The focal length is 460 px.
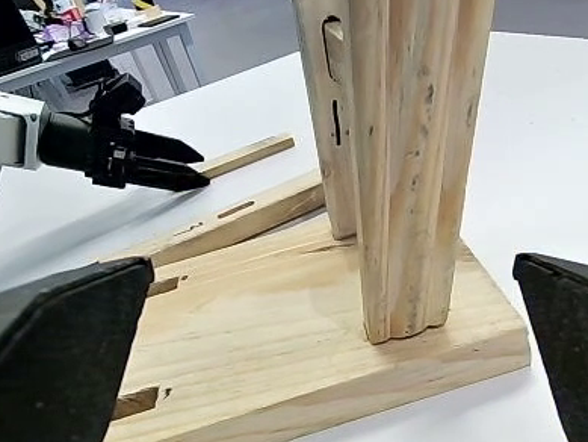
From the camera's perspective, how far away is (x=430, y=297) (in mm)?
178

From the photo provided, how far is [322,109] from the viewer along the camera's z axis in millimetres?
241

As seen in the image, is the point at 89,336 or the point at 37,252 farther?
the point at 37,252

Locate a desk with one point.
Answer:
[157,31]

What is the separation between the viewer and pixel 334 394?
189 mm

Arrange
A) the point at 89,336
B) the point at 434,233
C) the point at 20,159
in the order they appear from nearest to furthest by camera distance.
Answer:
the point at 89,336, the point at 434,233, the point at 20,159

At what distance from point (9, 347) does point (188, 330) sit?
0.178m

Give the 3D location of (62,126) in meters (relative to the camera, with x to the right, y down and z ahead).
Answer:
(-0.194, -0.079, 0.406)

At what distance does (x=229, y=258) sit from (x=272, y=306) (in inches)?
2.66

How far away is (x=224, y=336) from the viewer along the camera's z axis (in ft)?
0.743

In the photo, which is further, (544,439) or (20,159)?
(20,159)

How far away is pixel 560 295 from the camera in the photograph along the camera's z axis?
0.081 meters

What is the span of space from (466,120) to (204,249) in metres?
0.249

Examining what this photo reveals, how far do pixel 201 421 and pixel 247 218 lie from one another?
17.9 cm

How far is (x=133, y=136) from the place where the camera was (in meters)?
0.429

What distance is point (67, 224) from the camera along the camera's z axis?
1.607 ft

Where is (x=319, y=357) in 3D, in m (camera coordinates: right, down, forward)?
(0.012, 0.060, 0.199)

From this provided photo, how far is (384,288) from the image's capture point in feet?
0.565
